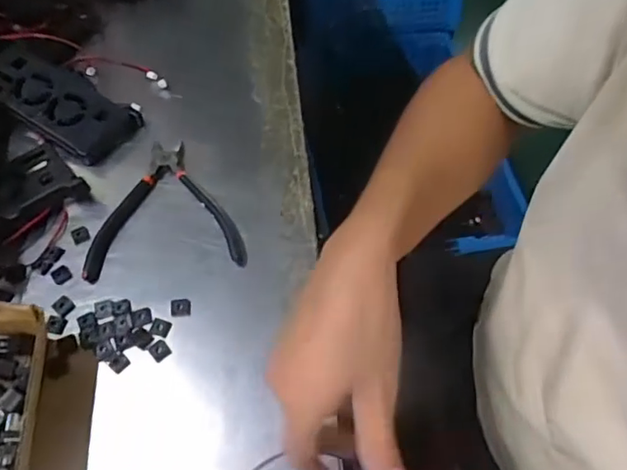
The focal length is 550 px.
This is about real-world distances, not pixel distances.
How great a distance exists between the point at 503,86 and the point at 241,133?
23.7 centimetres

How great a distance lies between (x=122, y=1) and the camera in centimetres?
62.1

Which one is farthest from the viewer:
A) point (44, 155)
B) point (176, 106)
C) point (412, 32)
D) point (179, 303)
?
point (412, 32)

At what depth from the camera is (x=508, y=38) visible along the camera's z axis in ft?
1.229

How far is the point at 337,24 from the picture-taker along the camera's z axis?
1289 millimetres

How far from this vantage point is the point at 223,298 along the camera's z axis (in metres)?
0.434

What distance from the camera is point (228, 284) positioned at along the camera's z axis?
1.444ft

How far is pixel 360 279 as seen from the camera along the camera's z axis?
1.010 feet

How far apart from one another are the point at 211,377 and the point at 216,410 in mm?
24

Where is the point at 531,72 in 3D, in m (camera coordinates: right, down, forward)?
(0.143, -0.107, 0.364)

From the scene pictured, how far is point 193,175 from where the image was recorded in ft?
1.621

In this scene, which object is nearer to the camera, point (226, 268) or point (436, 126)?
point (436, 126)

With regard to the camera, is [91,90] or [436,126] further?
[91,90]

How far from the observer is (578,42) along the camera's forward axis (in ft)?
1.114

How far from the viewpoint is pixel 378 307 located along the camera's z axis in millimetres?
308

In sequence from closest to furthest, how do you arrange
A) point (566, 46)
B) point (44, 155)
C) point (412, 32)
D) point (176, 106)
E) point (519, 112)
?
point (566, 46) → point (519, 112) → point (44, 155) → point (176, 106) → point (412, 32)

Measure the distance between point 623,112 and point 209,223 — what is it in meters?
0.311

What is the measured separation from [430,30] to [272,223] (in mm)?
963

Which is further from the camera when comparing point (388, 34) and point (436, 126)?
point (388, 34)

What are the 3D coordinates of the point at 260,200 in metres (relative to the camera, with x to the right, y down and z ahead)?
(-0.046, -0.029, 0.476)

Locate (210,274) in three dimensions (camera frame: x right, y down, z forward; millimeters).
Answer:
(-83, 31, 445)

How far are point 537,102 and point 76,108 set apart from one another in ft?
1.315

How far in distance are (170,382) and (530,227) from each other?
0.290 metres
